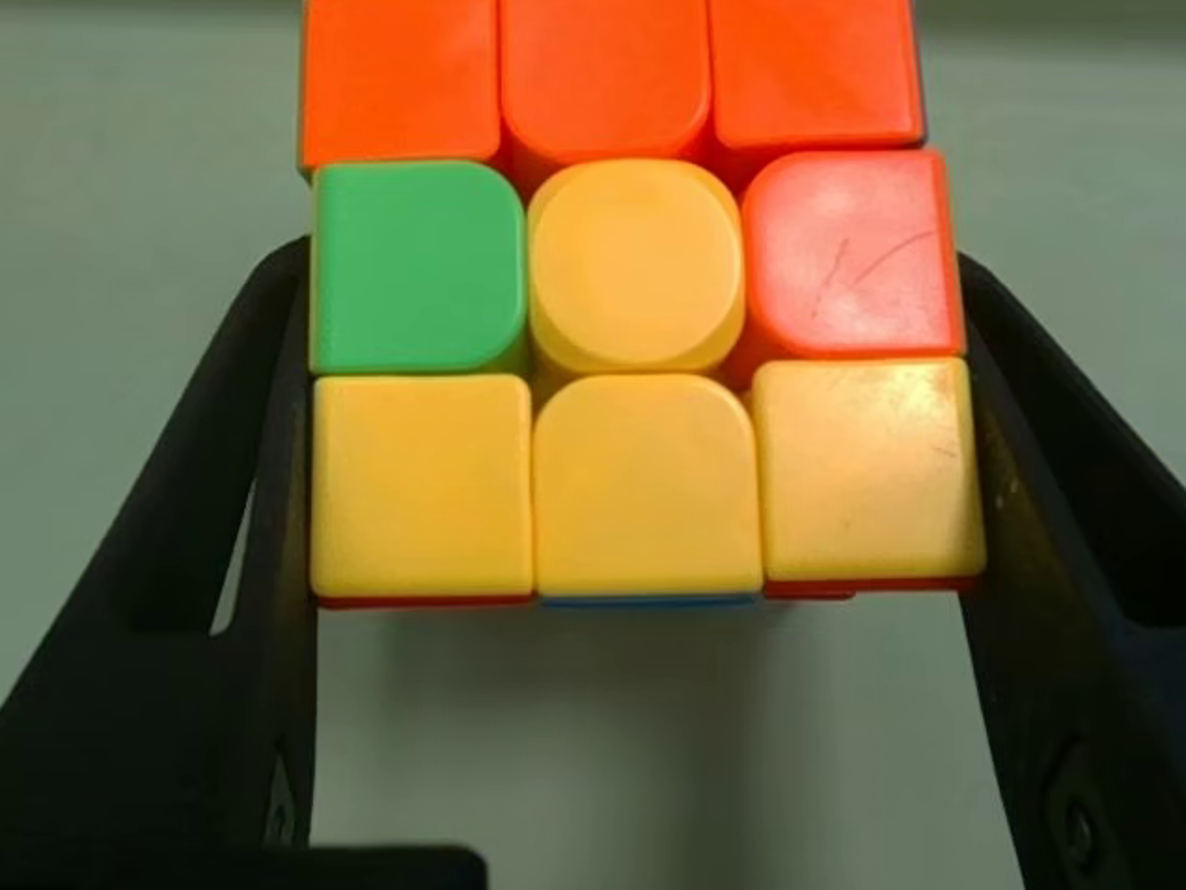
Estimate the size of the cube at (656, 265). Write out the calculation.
Real size ≈ 1.9 cm
Opposite edges: (529, 269), (743, 263)
Size in pixels = √((743 − 529)² + (269 − 263)²) = 214 px
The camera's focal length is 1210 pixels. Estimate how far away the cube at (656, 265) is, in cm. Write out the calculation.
Depth = focal length × real size ÷ size in pixels = 1210 × 1.9 ÷ 214 = 10.7 cm
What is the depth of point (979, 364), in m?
0.107
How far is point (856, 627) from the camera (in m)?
0.153
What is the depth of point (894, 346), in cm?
10.6
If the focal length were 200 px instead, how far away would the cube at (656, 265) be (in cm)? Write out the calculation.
Depth = focal length × real size ÷ size in pixels = 200 × 1.9 ÷ 214 = 1.8 cm
